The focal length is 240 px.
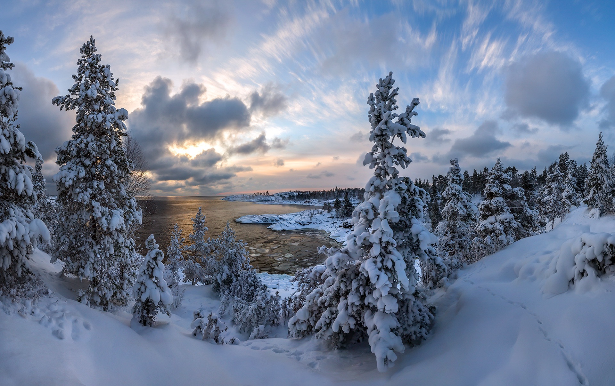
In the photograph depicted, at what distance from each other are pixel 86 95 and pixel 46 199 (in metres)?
22.6

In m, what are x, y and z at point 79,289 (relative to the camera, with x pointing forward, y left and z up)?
(8.55, 8.20, -3.49)

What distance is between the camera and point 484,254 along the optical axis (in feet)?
53.9

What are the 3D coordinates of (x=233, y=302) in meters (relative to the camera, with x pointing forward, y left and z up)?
(16.62, 5.17, -7.70)

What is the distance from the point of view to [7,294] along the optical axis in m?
6.04

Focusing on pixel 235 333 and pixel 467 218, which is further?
pixel 467 218

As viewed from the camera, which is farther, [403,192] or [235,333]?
[235,333]

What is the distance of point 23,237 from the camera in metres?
6.11

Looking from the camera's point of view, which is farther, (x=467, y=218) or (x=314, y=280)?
(x=467, y=218)

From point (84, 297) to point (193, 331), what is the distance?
374 centimetres

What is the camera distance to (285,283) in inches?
982

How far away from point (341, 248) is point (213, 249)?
19.6 m

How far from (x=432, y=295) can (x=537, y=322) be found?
16.4ft

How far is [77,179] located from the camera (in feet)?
27.1

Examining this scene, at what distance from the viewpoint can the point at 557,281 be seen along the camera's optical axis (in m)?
5.93

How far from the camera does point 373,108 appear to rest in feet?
24.1

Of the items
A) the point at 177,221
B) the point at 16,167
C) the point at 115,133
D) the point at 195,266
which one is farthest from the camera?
the point at 177,221

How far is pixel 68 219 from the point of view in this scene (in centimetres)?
855

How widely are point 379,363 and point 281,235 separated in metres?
53.9

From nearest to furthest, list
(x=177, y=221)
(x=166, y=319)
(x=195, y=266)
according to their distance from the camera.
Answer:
(x=166, y=319)
(x=195, y=266)
(x=177, y=221)

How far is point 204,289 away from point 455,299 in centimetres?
2033

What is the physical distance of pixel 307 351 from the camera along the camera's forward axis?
8062mm

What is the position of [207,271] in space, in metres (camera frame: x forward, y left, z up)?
(23.19, 9.81, -7.71)
